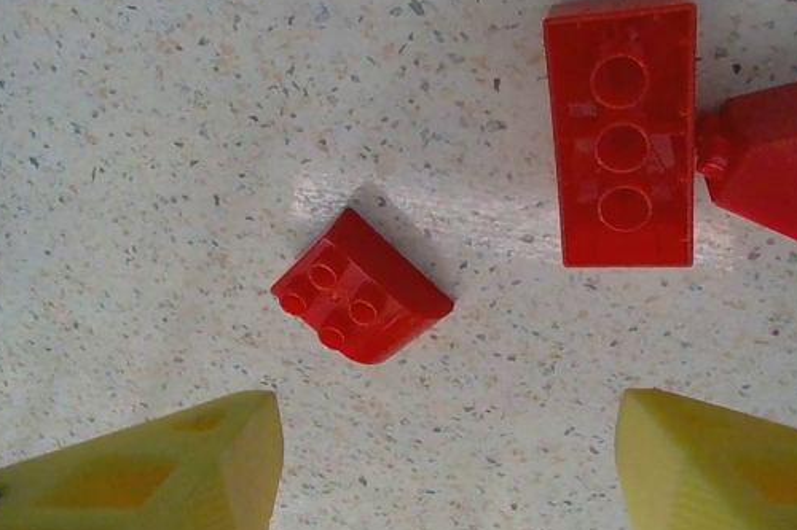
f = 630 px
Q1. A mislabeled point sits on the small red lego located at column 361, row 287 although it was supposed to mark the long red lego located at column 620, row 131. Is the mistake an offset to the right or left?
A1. left

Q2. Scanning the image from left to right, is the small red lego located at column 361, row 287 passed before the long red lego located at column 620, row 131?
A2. yes

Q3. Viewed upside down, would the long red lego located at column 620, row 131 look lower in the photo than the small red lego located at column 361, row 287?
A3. yes

